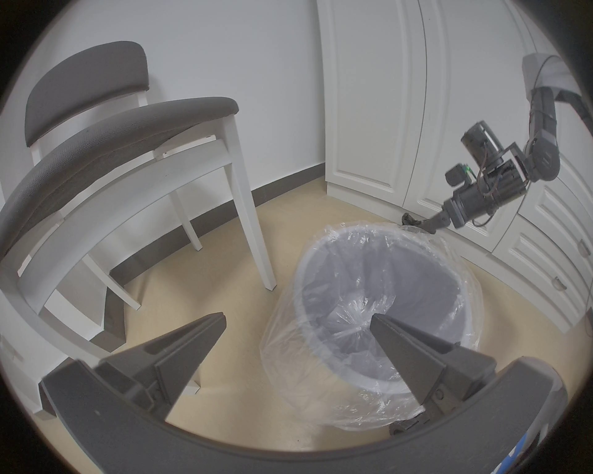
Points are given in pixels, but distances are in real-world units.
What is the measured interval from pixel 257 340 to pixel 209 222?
1.788 feet

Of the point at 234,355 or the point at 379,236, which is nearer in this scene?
the point at 379,236

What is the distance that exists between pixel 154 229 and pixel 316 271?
2.140 feet

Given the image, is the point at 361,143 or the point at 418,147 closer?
the point at 418,147

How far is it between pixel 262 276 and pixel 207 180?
18.79 inches

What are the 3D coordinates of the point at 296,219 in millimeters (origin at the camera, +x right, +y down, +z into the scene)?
(0, -79, 704)

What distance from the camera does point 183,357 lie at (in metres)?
0.05

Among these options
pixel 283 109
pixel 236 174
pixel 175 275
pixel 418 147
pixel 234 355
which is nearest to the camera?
pixel 236 174

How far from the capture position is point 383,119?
1.442ft

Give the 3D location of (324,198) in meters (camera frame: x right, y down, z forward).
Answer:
(0.151, -0.213, 0.840)

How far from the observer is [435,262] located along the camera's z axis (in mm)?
195

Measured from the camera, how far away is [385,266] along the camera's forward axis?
262mm

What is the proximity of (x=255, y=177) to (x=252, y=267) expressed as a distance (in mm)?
461

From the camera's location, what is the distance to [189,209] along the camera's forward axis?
0.58 metres

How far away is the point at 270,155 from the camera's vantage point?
0.74 m

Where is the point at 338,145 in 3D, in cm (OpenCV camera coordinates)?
(18.9, -40.6, 63.1)

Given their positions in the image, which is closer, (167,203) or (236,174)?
(236,174)

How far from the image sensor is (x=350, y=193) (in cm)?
74.2

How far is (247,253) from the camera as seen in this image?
0.56m

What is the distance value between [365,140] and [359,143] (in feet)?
0.10

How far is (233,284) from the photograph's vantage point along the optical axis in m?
0.46

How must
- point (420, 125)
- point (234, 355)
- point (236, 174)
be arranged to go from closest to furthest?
point (236, 174), point (234, 355), point (420, 125)

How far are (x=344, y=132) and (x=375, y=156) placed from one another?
168 mm
